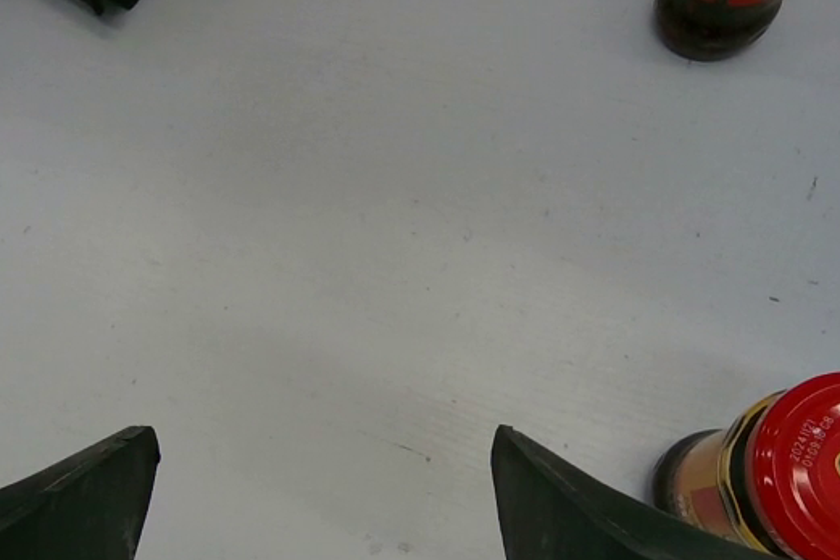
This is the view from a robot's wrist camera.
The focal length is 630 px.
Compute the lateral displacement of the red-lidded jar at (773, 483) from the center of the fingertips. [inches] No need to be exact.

5 in to the right

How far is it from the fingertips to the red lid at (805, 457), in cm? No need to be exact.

15 cm

